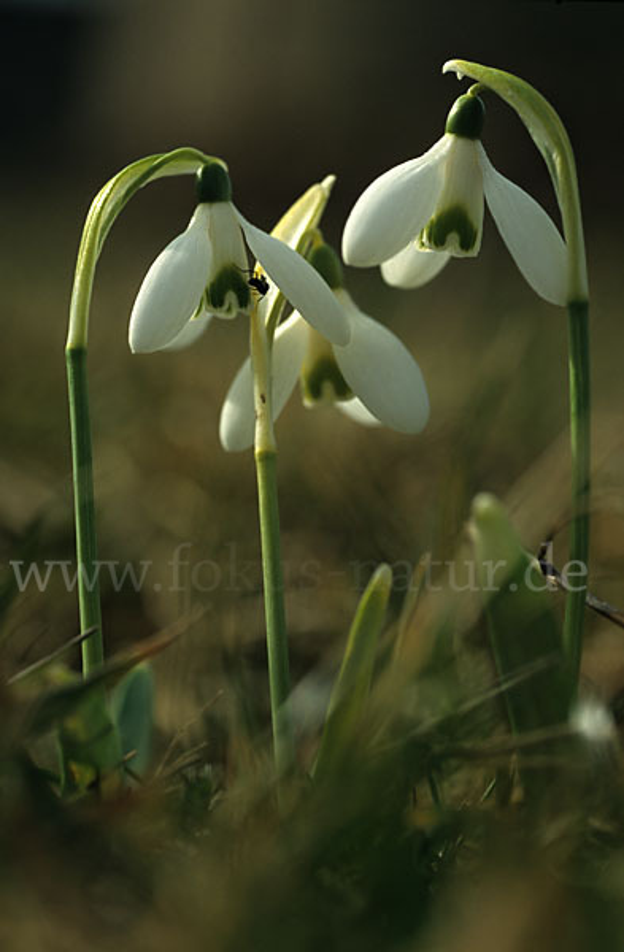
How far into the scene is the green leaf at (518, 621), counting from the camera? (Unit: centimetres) 20
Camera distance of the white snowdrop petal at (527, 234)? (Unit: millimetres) 220
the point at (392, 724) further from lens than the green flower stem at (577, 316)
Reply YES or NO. NO.
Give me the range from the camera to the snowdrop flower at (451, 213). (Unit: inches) 9
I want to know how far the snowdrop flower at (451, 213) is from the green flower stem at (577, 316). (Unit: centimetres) 2
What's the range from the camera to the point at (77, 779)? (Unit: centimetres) 21
